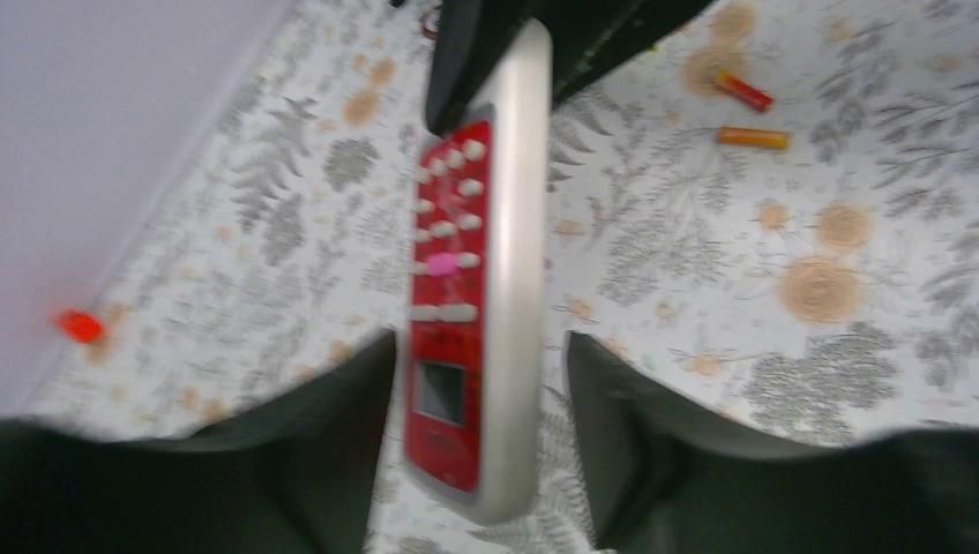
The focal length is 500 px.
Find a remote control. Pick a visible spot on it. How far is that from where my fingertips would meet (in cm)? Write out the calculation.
Where the fingertips would meet: pixel (484, 345), depth ~ 14.9 cm
Remote control: pixel (477, 262), depth ~ 12.4 cm
Forward = object depth - fingertip depth = 12.4 - 14.9 = -2.5 cm
Right of the fingertips ~ -0.1 cm
Down from the fingertips ~ -2.4 cm
Distance = sqrt(forward**2 + right**2 + down**2) = sqrt((-2.5)**2 + (-0.1)**2 + (-2.4)**2) = 3.5 cm
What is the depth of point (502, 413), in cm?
11.6
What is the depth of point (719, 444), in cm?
7.2
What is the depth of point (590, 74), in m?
0.136
